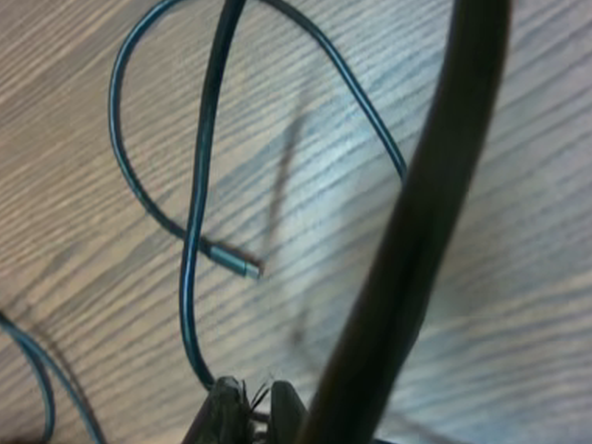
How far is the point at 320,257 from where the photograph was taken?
256 millimetres

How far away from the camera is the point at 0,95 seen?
285mm

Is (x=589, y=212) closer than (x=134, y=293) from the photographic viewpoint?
Yes

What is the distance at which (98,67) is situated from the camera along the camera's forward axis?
0.890 ft

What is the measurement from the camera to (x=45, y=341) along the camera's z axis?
293 millimetres

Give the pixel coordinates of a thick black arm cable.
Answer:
(426, 209)

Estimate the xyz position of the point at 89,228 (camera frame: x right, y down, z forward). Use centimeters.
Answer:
(-11.8, 0.4, 28.1)

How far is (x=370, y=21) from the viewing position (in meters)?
0.241

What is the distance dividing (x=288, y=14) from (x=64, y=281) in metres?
0.194

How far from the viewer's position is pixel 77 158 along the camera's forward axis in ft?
0.914

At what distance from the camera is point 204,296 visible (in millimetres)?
270

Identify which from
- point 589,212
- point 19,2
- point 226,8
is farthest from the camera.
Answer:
point 19,2

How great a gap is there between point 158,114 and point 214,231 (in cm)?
7.0

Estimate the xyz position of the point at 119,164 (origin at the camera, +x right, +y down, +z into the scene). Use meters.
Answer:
(-0.097, -0.031, 0.270)

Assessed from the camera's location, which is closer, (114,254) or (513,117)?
(513,117)

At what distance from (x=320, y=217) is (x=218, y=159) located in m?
0.061

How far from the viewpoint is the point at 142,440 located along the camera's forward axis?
28.6 centimetres

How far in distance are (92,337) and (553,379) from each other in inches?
9.51
